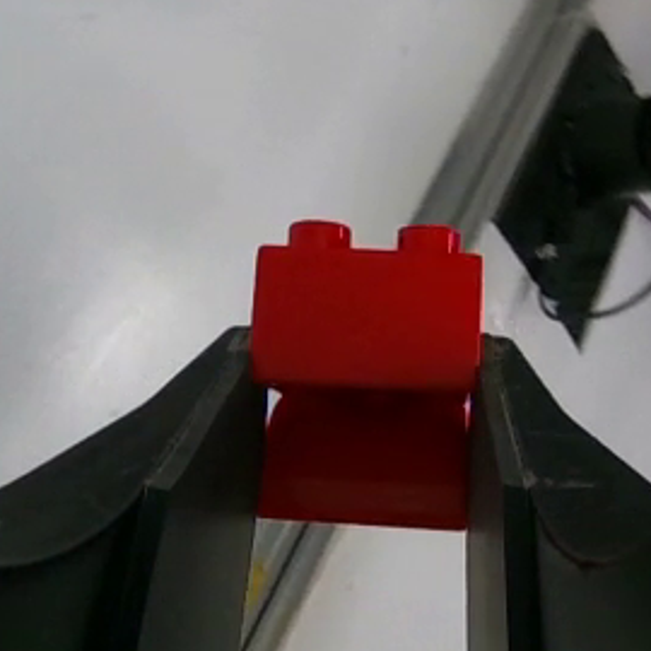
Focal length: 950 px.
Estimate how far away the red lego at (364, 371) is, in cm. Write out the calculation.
Real span: about 4.0 cm
Endpoints: (361, 525), (368, 250)
Span in pixels = sqrt((368 - 361)^2 + (525 - 250)^2) = 275 px
Distance = focal length * real span / span in pixels = 950 * 4.0 / 275 = 13.8 cm
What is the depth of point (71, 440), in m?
0.365
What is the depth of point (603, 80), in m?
0.669
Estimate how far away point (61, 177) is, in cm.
37.1
